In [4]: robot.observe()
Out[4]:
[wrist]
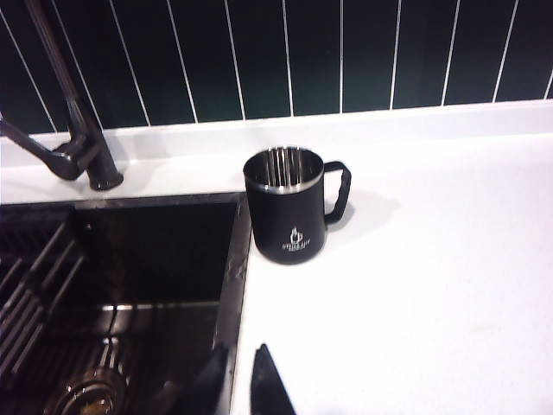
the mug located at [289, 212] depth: 393 mm
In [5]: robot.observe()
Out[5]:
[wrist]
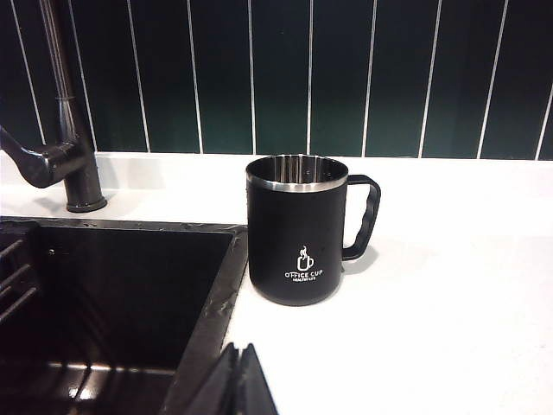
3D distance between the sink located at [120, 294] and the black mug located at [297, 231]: 297 mm
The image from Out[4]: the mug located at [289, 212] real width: 115 mm
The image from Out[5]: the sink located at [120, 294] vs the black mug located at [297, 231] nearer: the black mug
